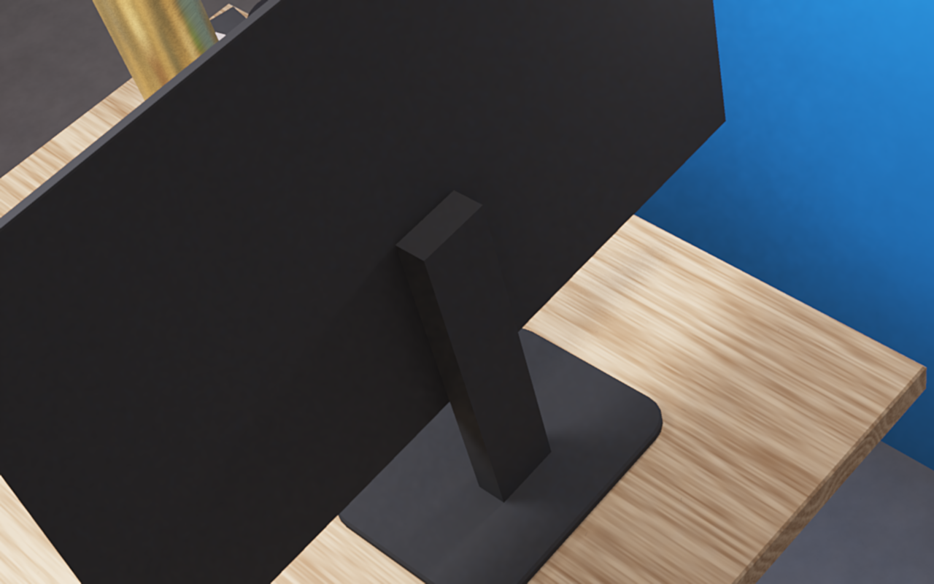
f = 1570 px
Between the spot at 504,364 and the spot at 900,83, the object deeper in the scene is the spot at 900,83.
The scene depth at the spot at 391,422 is 105 centimeters.
In camera coordinates, the spot at 522,355 has a depth of 109 centimeters.
Straight-line distance, the spot at 133,103 to the spot at 522,355: 65 centimeters.
Of the two, the spot at 133,103 and the spot at 442,439, the farther is the spot at 133,103.
The image puts the spot at 557,298 at a depth of 129 centimeters.
